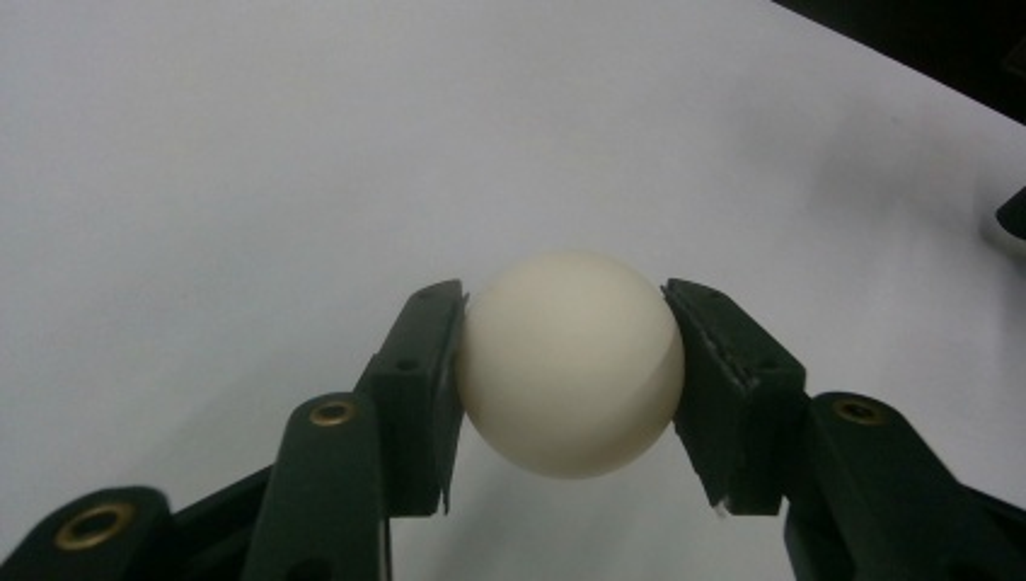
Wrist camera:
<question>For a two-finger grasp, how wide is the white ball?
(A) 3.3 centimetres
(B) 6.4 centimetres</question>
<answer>A</answer>
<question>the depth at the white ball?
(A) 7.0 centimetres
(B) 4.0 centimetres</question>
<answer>A</answer>
